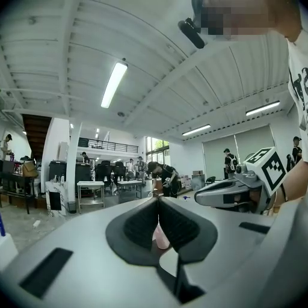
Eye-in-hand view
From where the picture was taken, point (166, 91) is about 6.9 ft away.
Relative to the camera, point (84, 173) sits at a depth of 8.9 ft.
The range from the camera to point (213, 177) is 14.1 ft.
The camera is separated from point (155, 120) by 11.8 ft.
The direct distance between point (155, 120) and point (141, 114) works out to 2.2 ft.
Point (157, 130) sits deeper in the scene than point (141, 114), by 4.8 ft.
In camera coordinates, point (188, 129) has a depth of 14.3 ft.
